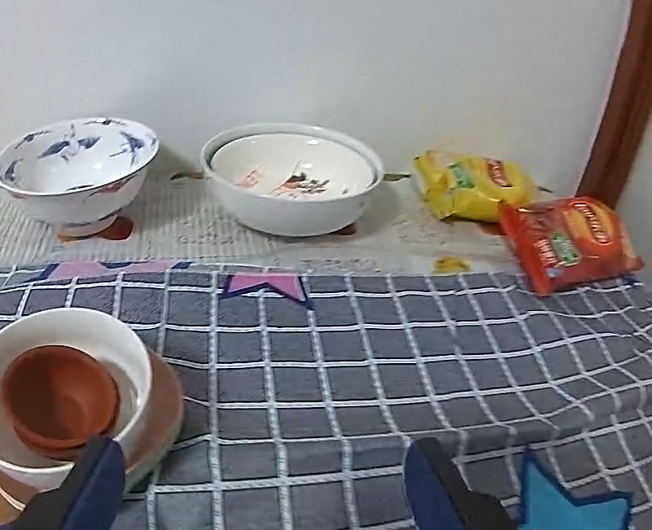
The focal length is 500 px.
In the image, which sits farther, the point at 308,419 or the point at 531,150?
the point at 531,150

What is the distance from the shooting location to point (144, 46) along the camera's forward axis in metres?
0.518

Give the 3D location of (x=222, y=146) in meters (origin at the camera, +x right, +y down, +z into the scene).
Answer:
(-0.117, -0.139, 0.562)

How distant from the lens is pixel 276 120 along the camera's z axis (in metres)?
0.616

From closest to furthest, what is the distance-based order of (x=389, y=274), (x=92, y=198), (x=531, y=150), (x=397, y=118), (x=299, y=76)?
1. (x=92, y=198)
2. (x=389, y=274)
3. (x=299, y=76)
4. (x=397, y=118)
5. (x=531, y=150)

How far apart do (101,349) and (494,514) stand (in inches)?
10.99

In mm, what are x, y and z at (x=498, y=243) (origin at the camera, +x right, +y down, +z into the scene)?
(212, -29, 591)

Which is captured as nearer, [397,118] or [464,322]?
[464,322]

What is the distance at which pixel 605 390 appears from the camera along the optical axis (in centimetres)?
39.5

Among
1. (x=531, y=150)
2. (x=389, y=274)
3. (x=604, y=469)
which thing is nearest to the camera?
(x=604, y=469)

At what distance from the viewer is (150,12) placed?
497 mm

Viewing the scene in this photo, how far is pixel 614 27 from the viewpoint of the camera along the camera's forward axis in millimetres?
628

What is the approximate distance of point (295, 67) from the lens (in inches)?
22.86

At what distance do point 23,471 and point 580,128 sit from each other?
2.778 ft

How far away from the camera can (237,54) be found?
0.555 metres

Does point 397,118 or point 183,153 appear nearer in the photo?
point 183,153

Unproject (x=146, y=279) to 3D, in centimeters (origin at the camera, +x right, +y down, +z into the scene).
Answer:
(-15.6, 1.1, 41.7)

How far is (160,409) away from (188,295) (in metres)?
0.151

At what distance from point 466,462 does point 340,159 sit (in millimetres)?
385

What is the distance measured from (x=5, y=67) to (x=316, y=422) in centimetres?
52.7

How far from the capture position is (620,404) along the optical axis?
1.267 feet

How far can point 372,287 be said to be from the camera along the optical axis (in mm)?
474

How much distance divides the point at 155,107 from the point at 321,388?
399mm
